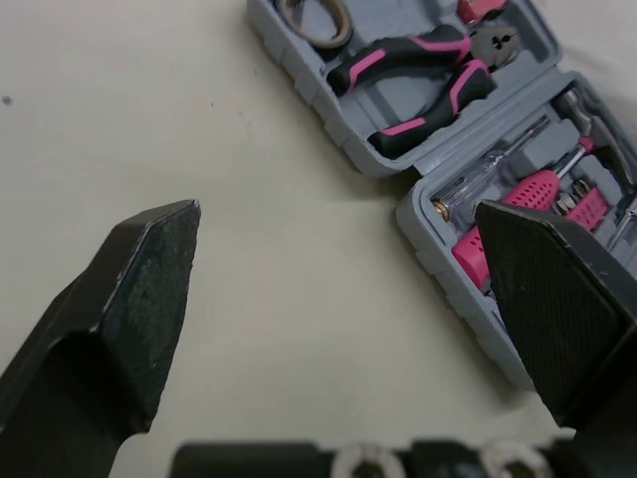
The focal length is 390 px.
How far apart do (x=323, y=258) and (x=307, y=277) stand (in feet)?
0.039

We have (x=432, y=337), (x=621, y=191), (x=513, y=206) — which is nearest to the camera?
(x=513, y=206)

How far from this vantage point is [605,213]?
226 millimetres

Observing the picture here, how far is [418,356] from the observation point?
16.8 centimetres

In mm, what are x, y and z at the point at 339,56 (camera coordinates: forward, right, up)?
(209, 11, 97)

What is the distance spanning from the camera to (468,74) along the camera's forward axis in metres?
0.227

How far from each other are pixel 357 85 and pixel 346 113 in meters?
0.016

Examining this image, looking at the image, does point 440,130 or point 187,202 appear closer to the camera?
point 187,202

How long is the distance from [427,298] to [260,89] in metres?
0.132

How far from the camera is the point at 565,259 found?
0.065 m

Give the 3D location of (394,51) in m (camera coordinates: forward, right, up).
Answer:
(0.206, 0.040, 0.099)

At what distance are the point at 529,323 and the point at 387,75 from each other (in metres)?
0.175

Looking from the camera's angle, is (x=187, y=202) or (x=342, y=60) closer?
(x=187, y=202)

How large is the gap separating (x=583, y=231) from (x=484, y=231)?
2.6 centimetres

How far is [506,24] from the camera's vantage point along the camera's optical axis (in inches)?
10.23

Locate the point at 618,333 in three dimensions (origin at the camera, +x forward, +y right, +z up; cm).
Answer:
(5.6, 4.3, -1.4)

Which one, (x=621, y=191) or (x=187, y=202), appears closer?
(x=187, y=202)

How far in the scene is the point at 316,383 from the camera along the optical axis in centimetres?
15.2

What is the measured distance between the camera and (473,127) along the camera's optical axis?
0.214 meters

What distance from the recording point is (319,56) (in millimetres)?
200

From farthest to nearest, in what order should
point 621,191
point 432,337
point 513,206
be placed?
point 621,191
point 432,337
point 513,206

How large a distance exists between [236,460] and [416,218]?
14.9 centimetres

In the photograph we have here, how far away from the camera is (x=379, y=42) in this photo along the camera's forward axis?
8.11 inches
